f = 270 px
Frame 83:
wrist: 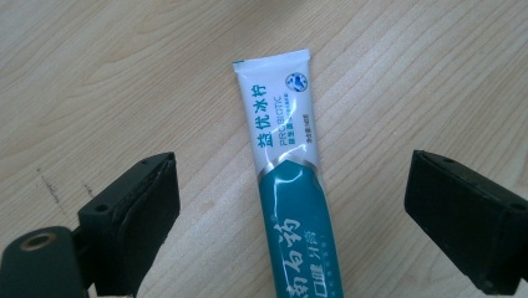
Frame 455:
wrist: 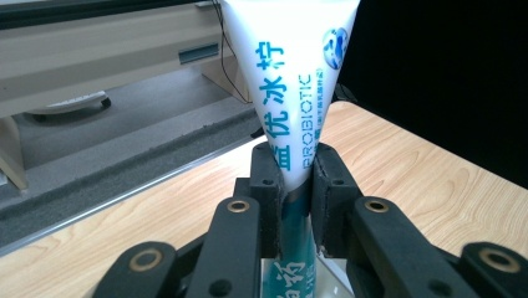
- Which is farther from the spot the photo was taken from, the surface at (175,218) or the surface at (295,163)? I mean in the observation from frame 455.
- My answer is the surface at (175,218).
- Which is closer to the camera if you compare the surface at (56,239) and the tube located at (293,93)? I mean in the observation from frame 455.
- I'd say the tube located at (293,93).
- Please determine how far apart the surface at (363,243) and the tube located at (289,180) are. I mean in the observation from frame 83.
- I'd say 2.2 in.
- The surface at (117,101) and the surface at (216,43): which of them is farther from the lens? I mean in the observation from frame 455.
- That's the surface at (117,101).
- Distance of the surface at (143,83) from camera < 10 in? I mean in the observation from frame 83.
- yes
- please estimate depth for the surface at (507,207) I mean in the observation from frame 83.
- Approximately 2.4 in.
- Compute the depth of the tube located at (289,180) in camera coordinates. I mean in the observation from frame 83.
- It's about 5.4 in away.
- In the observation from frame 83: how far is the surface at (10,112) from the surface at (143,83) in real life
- Just about 4.0 in.
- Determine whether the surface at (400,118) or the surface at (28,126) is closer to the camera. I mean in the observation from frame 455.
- The surface at (400,118) is the nearer one.
